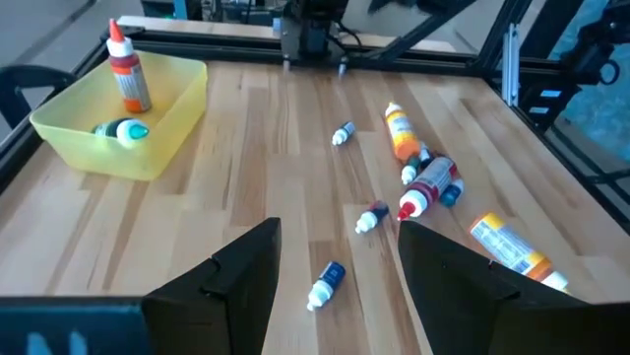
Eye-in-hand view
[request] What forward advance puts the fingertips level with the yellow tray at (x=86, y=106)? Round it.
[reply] 0.30 meters
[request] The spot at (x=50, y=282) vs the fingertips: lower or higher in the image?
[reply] Lower
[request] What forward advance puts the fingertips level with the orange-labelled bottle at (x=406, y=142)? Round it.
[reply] 0.33 meters
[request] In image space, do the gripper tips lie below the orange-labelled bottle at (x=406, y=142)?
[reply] Yes
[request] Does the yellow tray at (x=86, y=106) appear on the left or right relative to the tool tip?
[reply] Left
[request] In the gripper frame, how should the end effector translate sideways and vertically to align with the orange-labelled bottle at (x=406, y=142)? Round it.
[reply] 0.11 meters right; 0.05 meters down
